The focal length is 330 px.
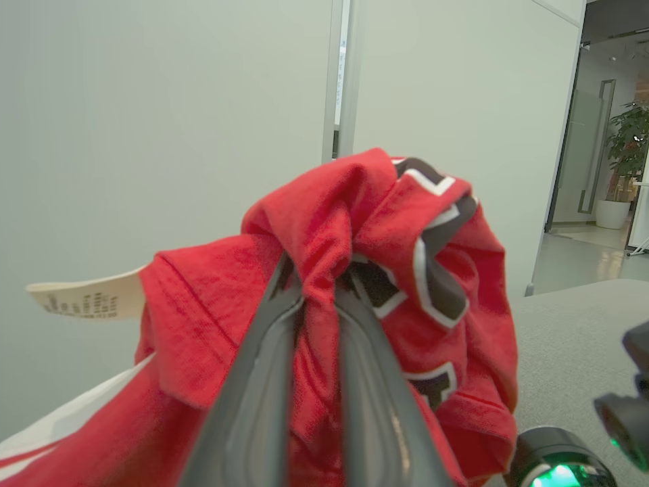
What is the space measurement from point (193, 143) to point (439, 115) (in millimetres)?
689

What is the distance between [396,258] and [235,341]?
0.142 ft

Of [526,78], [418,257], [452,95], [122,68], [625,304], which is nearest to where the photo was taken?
[418,257]

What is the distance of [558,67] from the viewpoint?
3.870 ft

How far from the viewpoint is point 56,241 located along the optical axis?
1.876ft

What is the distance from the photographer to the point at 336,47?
0.756m

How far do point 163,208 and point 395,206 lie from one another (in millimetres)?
670

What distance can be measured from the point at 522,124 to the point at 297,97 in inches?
33.71

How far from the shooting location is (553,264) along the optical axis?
3.029m

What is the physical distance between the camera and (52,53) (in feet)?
1.640

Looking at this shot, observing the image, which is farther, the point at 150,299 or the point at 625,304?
the point at 625,304

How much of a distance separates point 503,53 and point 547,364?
943mm

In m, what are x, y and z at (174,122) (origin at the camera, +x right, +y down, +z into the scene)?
(-0.293, -0.239, 0.623)

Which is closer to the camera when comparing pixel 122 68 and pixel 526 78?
pixel 122 68

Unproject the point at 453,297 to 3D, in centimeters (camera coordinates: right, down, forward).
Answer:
(3.2, 1.3, 8.4)

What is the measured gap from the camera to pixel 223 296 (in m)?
0.086

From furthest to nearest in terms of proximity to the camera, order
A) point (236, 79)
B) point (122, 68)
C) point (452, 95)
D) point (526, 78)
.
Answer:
point (526, 78)
point (452, 95)
point (236, 79)
point (122, 68)

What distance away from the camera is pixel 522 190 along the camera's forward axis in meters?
1.236

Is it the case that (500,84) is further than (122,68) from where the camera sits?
Yes

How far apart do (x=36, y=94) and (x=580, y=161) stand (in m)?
5.408

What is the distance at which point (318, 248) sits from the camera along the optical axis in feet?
0.234

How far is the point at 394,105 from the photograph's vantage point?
2.852 ft

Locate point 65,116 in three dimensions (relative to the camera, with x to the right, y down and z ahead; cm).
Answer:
(-45.0, -22.1, 53.3)
